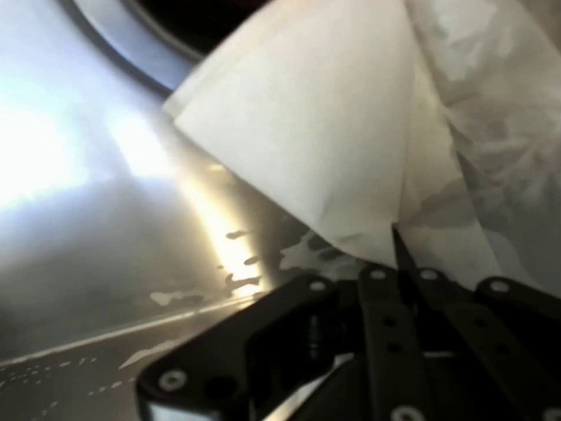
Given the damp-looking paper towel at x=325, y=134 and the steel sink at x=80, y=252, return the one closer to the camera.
That would be the damp-looking paper towel.
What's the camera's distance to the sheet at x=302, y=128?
12.5 centimetres, roughly.
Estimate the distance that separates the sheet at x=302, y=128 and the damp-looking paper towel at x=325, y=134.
0.7 centimetres
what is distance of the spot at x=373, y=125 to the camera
Looks like 12.8 centimetres.
